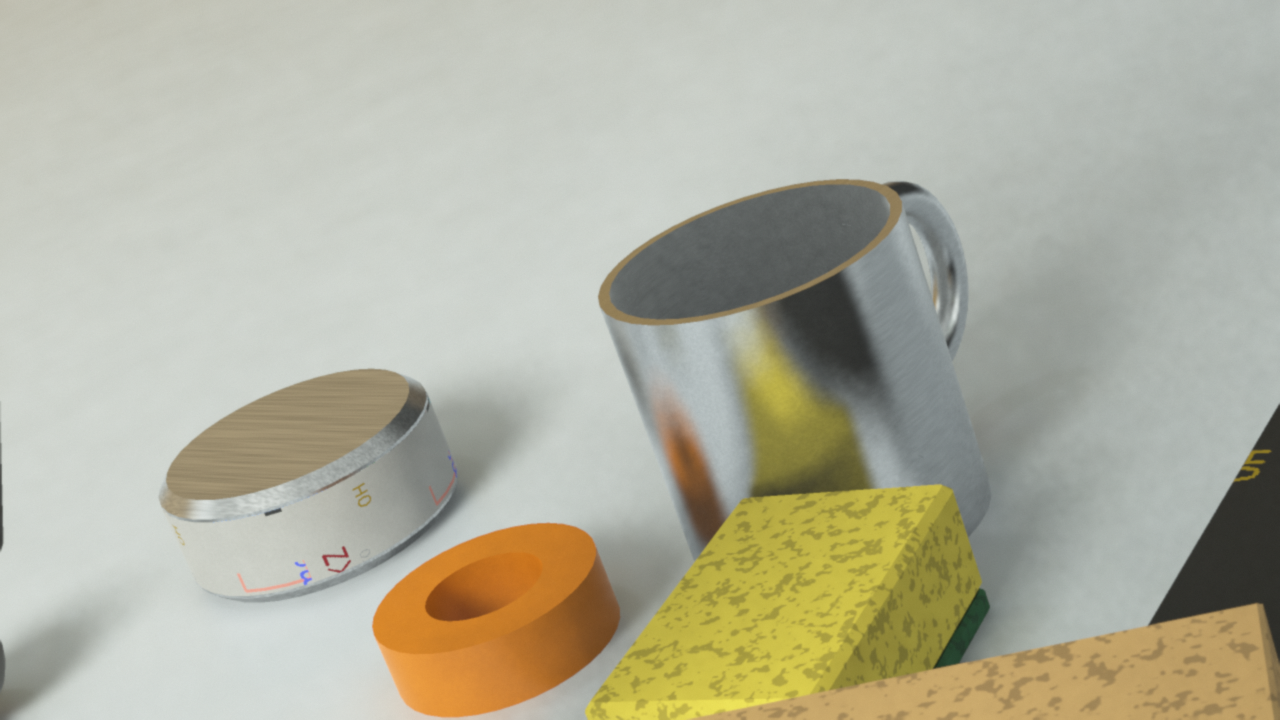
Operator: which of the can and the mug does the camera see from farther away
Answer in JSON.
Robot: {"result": "can"}
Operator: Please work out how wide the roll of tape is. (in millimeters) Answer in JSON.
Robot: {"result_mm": 59}
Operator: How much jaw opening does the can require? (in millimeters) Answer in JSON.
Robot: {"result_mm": 83}
